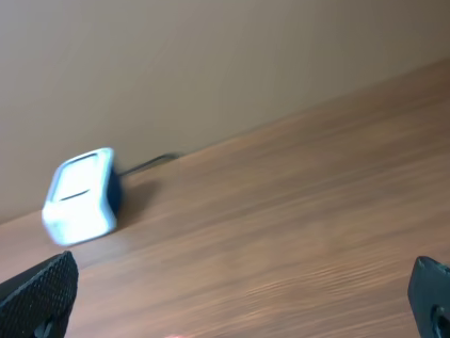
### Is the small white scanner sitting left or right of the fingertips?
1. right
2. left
2

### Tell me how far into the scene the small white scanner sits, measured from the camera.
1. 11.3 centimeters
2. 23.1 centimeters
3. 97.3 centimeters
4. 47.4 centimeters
4

